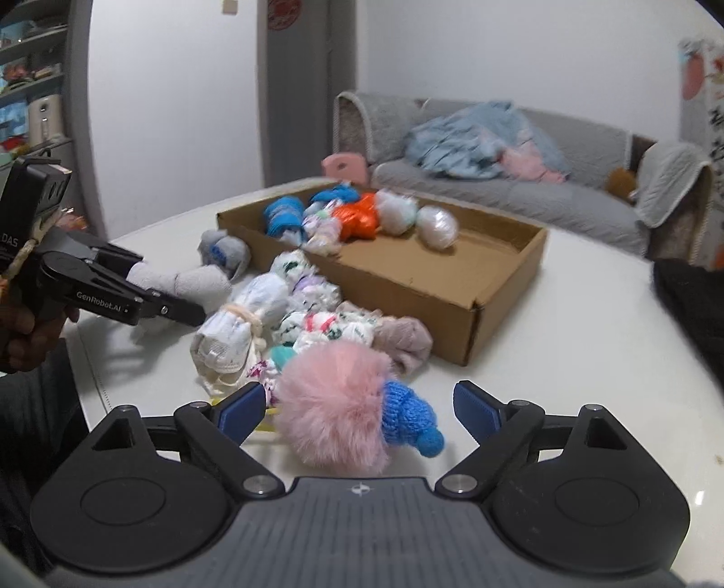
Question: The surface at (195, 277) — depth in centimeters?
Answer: Roughly 24.2 cm

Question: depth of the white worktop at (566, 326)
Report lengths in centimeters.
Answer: Roughly 25.2 cm

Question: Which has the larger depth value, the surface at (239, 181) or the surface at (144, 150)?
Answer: The surface at (239, 181)

